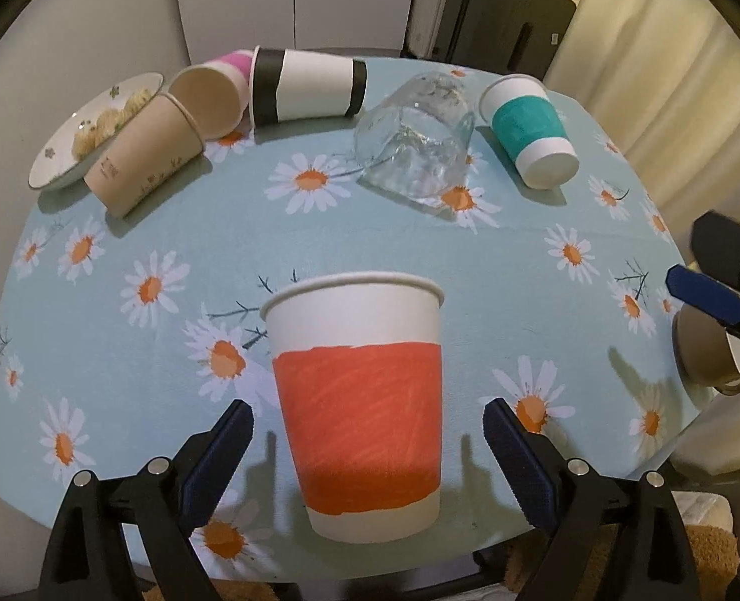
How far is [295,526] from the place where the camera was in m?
0.120

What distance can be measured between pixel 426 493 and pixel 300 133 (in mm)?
265

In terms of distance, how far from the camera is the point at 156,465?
0.204 feet

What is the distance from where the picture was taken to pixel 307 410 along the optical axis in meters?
0.093

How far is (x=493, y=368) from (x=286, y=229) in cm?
15.2

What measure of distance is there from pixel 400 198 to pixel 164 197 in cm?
18.3

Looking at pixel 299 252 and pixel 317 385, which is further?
pixel 299 252

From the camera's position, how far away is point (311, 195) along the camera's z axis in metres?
0.203

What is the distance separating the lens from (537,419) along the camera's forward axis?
153mm

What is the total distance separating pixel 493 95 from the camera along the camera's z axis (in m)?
0.216

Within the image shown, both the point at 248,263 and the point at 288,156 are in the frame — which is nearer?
the point at 248,263

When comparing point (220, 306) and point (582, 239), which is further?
point (582, 239)

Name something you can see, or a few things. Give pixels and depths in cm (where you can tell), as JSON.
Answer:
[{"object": "tan cup", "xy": [143, 154], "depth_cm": 15.6}, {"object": "clear glass", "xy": [413, 140]}, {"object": "daisy tablecloth", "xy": [419, 245], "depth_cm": 19.3}, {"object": "orange band", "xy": [363, 410]}, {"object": "teal-banded cup", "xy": [528, 130], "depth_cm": 19.8}, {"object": "black-banded cup", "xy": [308, 87], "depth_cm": 19.7}]

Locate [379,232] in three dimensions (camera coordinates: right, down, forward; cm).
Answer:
(0.6, -4.4, 19.5)

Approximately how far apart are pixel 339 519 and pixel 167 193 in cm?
24.7

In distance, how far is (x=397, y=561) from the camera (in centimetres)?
11.6

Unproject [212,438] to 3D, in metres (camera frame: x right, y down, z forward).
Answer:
(-0.050, 0.043, 0.081)

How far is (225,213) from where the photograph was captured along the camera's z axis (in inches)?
7.53
